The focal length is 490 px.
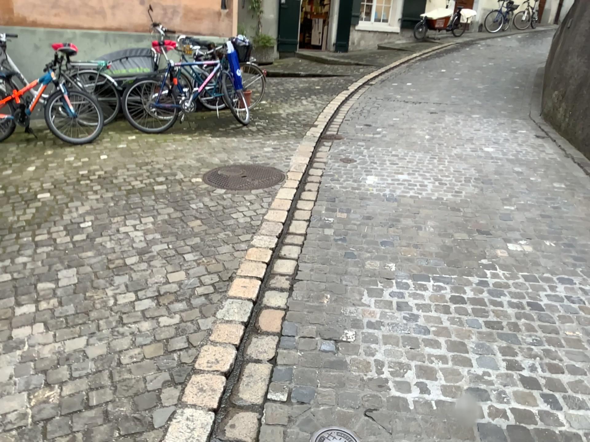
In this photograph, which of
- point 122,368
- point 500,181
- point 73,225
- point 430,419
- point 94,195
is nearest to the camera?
point 430,419

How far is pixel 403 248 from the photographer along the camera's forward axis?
3.27m

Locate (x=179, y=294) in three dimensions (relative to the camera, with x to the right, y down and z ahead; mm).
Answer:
(-589, 392, 2598)

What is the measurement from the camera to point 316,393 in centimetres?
201

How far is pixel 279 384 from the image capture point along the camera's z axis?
205 centimetres

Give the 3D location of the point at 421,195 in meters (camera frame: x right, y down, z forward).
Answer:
(1.14, -0.22, 4.21)

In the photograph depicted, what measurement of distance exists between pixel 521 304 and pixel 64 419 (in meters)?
2.29

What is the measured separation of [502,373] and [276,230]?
5.67 feet

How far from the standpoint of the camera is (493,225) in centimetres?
366

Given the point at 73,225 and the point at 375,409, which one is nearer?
the point at 375,409

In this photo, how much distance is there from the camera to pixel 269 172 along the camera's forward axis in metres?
4.53

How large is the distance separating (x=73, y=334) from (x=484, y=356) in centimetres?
192

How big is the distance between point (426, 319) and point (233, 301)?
39.7 inches

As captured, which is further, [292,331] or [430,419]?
[292,331]

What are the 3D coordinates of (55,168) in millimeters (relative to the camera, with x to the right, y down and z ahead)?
(-2366, -537, 4906)

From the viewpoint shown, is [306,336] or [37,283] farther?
[37,283]

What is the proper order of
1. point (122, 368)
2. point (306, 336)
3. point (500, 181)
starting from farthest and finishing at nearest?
point (500, 181)
point (306, 336)
point (122, 368)

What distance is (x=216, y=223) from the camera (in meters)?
3.48

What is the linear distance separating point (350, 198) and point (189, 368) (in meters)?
2.38

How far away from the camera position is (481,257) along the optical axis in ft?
10.4

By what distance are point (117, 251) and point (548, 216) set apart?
3227 millimetres

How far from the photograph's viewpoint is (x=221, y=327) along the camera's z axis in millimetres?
2340

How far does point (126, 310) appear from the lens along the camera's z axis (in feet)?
8.09
